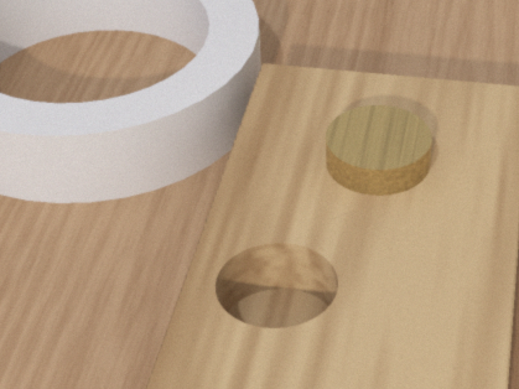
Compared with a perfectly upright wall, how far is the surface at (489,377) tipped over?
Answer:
90°
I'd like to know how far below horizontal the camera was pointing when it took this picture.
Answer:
40°
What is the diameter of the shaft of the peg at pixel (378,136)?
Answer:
2.8 centimetres
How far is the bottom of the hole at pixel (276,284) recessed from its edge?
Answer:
1.6 centimetres
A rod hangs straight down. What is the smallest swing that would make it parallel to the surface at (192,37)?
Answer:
0°
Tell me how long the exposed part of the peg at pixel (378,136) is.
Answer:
0.9 centimetres
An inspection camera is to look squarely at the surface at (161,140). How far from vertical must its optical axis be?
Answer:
90°
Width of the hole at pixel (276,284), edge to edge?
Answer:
2.9 centimetres
